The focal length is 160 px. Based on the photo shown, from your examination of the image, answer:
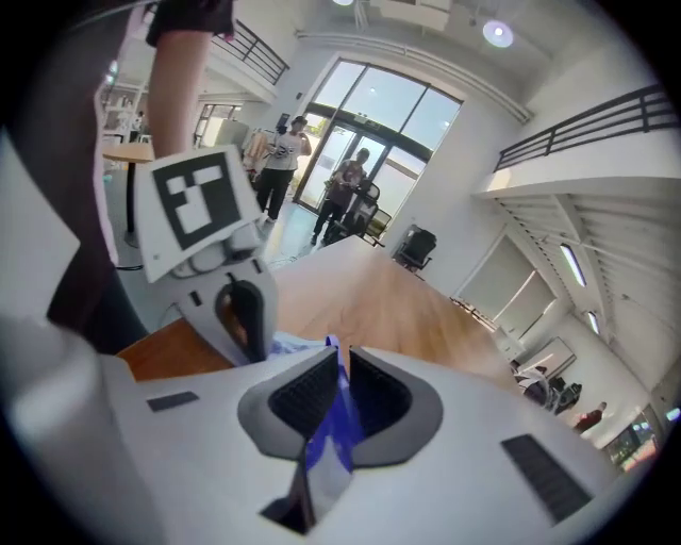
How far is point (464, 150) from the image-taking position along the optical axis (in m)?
2.520

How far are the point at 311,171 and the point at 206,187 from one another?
478.9cm

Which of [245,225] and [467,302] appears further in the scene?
[467,302]

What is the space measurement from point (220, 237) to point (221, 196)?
0.030 m

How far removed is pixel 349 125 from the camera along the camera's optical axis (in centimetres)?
331.2

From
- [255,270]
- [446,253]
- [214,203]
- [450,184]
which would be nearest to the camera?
[214,203]

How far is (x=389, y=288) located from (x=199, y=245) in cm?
50.8

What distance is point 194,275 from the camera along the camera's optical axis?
9.7 cm

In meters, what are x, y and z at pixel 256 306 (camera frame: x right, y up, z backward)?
(-0.083, -0.037, -0.146)

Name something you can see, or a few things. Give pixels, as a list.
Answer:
- lid [332, 432]

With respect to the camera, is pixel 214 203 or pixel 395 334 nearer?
pixel 214 203

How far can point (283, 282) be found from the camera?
298 mm

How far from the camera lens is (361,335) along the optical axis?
0.279 m

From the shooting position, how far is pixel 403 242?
3.384 m

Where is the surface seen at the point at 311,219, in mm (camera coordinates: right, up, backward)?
(-787, 1263, -4064)

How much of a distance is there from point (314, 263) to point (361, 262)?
0.747 feet

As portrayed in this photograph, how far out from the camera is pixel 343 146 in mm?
3595

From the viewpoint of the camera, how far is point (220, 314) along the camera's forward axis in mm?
119
